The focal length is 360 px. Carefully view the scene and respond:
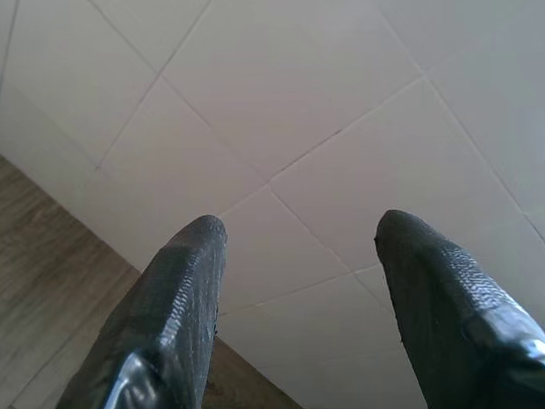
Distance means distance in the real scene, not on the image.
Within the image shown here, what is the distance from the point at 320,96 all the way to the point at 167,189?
31.1 cm

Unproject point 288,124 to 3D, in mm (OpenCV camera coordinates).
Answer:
(19, -97, 426)

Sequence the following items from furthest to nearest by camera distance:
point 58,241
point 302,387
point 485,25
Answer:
point 302,387 > point 58,241 > point 485,25

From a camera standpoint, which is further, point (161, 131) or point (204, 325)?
point (161, 131)

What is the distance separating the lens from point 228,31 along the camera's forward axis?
15.04 inches

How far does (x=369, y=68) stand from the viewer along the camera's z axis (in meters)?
0.352

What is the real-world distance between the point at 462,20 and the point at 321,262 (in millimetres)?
367

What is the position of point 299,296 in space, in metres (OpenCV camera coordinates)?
(0.048, 0.163, 0.633)

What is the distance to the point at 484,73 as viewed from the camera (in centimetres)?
31.7

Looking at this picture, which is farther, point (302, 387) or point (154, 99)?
point (302, 387)

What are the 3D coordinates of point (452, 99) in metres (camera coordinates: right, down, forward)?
(0.174, -0.102, 0.341)

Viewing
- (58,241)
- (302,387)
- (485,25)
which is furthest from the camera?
(302,387)

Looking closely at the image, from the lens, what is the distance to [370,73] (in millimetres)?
354

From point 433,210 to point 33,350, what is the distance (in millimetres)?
672

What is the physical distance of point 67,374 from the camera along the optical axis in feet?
2.030

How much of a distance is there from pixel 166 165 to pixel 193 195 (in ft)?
0.206

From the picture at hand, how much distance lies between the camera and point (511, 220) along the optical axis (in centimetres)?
39.6

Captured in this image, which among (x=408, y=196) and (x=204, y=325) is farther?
(x=408, y=196)

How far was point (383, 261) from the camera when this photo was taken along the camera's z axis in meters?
0.098

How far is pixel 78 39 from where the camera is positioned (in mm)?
464

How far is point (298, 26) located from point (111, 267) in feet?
2.079

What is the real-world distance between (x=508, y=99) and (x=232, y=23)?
0.282m

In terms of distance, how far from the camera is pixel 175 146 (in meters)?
0.517
